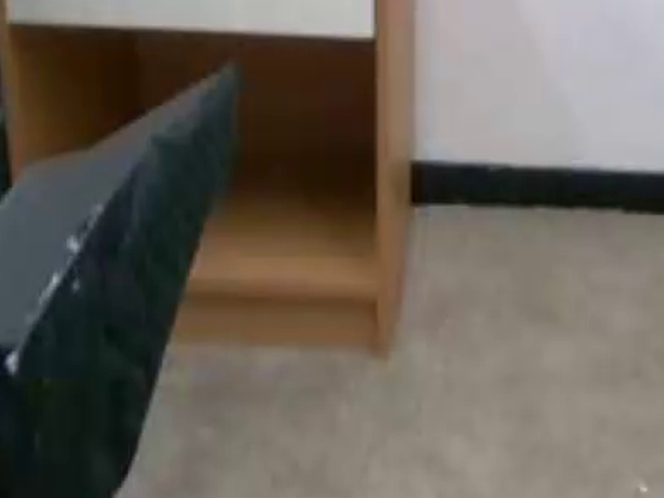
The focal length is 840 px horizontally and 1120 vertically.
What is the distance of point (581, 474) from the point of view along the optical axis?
77.7cm

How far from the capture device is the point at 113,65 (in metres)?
1.122

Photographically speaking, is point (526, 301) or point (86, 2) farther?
point (526, 301)

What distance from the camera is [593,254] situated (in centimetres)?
107.5

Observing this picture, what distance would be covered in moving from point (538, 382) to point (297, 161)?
0.433 meters

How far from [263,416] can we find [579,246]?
466 millimetres

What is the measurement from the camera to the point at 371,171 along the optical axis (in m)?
1.123

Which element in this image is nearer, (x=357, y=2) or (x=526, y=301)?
(x=357, y=2)

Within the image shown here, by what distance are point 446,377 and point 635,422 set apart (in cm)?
20.1

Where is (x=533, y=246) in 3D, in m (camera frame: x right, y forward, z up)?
(0.273, 1.100, 0.001)

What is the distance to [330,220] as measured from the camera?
1034mm

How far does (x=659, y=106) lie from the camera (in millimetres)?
1111

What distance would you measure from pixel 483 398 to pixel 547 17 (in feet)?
1.457

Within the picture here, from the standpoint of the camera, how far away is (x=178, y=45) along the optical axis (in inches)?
46.86

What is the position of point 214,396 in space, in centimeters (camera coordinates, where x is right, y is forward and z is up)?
(-11.2, 90.8, -11.0)

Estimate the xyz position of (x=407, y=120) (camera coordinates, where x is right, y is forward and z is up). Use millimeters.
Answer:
(100, 1061, 123)

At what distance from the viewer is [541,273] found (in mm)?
1046

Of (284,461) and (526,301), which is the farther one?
(526,301)

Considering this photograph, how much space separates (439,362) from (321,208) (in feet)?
0.742

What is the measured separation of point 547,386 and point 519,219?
314mm

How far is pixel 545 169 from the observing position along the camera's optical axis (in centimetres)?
117.1
